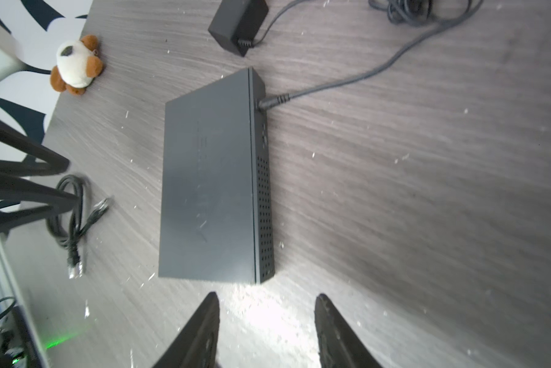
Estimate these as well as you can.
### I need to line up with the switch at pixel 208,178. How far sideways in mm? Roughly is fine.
left: 49 mm

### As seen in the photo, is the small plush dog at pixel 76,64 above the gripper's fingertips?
yes

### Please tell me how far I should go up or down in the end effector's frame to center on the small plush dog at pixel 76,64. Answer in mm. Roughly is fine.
up: 102 mm

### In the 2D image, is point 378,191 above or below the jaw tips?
above

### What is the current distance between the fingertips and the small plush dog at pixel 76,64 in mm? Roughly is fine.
437 mm

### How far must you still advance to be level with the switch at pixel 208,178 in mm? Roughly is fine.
97 mm

